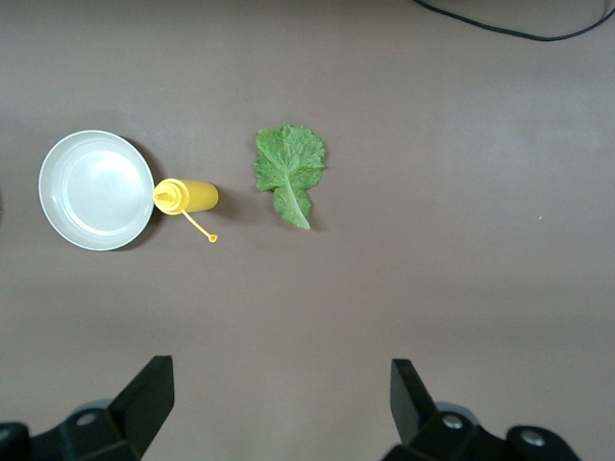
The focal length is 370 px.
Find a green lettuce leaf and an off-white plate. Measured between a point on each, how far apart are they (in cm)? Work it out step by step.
Green lettuce leaf: pixel (289, 165), depth ≈ 59.3 cm
Off-white plate: pixel (94, 180), depth ≈ 62.9 cm
Difference in the image plane ≈ 33.5 cm
Depth difference = 62.9 - 59.3 = 3.6 cm
Total distance = √(difference in the image plane² + depth difference²) = √(33.5² + 3.6²) = 33.7 cm
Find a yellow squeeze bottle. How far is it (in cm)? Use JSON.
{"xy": [176, 196], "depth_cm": 47.6}
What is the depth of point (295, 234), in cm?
62.6
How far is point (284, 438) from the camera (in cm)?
66.8
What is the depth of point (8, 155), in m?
0.640
